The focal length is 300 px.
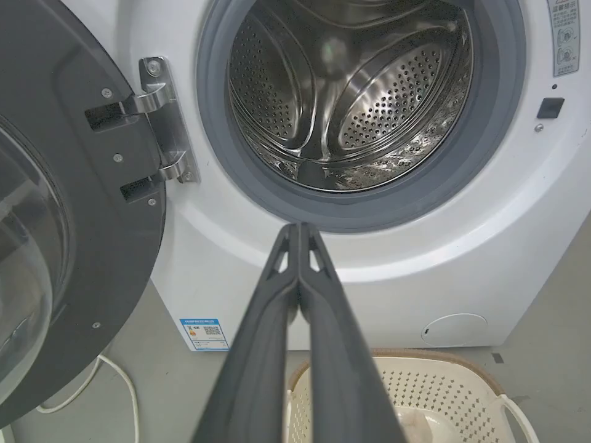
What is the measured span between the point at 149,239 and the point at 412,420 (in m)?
0.492

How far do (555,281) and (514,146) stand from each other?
566 millimetres

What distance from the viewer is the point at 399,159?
447 millimetres

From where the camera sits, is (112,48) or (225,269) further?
(225,269)

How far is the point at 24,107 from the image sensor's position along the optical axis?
22.1 cm

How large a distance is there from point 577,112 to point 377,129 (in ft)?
0.741

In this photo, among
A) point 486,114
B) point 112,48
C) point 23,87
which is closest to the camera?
point 23,87

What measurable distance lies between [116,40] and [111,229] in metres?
0.177

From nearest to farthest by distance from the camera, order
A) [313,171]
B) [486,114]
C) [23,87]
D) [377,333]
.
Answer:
[23,87] < [486,114] < [313,171] < [377,333]

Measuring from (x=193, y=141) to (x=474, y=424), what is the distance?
1.815ft

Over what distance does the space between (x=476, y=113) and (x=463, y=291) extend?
270 millimetres

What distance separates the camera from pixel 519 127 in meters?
0.315

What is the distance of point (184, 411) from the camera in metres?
0.545

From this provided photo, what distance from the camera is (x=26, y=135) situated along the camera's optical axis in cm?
22.8

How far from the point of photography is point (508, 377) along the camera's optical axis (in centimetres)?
53.9

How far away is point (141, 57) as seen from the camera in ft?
0.951

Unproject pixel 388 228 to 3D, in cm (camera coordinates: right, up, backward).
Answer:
(12.7, -1.0, -41.4)

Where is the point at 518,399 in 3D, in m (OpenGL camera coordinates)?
(0.393, -0.316, -0.509)

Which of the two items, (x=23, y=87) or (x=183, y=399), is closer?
(x=23, y=87)

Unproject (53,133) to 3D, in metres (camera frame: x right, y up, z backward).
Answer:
(-0.193, 0.070, -0.239)

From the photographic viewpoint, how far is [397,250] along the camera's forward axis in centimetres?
43.2

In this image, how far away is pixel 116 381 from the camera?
1.965 ft

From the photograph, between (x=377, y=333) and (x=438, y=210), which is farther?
(x=377, y=333)
